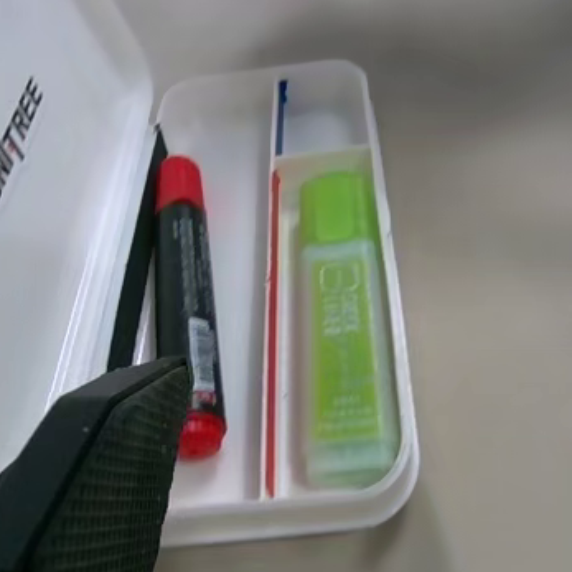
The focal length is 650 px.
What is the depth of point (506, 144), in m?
0.251
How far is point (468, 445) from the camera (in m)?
0.176
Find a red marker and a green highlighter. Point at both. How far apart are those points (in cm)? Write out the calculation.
Red marker: pixel (185, 315), depth ≈ 19.5 cm
Green highlighter: pixel (350, 434), depth ≈ 16.9 cm
Difference across the image ≈ 6.0 cm
Depth difference = 19.5 - 16.9 = 2.6 cm
Straight-line distance = √(difference across the image² + depth difference²) = √(6.0² + 2.6²) = 6.5 cm
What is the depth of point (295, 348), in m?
0.196
